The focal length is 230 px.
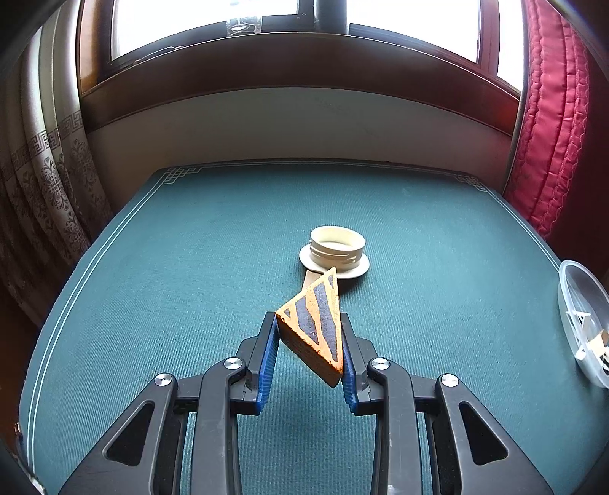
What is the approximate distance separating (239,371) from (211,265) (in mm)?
166

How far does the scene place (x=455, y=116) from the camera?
0.360 metres

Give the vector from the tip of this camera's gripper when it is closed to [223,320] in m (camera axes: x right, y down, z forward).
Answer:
(-0.065, 0.016, 0.046)

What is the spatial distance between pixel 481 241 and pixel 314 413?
11.91 inches

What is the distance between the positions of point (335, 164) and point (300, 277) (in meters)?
0.292

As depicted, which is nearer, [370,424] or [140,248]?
[370,424]

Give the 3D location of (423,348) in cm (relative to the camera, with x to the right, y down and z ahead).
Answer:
(9.4, 7.1, 15.7)

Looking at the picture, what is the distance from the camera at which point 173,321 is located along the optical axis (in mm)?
172

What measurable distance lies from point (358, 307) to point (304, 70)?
1.308 ft

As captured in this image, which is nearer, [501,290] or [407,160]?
[501,290]

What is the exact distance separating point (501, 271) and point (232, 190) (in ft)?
1.311

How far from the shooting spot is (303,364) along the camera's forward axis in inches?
5.95

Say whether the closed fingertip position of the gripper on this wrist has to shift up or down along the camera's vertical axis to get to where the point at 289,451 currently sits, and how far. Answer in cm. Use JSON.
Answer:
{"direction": "down", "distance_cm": 8.2}

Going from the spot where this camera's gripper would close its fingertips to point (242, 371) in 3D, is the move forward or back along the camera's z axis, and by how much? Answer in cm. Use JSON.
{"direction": "back", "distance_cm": 5.6}

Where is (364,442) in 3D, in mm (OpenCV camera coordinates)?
(37, 115, 109)

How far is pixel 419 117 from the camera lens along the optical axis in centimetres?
37.6

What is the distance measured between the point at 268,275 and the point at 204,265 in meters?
0.068

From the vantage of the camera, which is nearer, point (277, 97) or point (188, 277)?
point (188, 277)

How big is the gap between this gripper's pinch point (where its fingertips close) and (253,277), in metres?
0.095

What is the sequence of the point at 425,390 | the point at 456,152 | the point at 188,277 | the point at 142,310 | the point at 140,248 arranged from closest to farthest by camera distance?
the point at 425,390
the point at 142,310
the point at 188,277
the point at 140,248
the point at 456,152

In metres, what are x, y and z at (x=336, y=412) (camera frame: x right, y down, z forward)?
(0.020, 0.099, 0.125)

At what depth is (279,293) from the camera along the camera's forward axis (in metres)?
0.198

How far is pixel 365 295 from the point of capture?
198 mm

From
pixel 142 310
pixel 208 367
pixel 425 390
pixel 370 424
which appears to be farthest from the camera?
pixel 142 310

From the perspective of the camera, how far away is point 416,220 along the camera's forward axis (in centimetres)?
28.8

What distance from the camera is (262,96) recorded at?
13.86 inches

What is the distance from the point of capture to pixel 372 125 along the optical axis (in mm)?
399
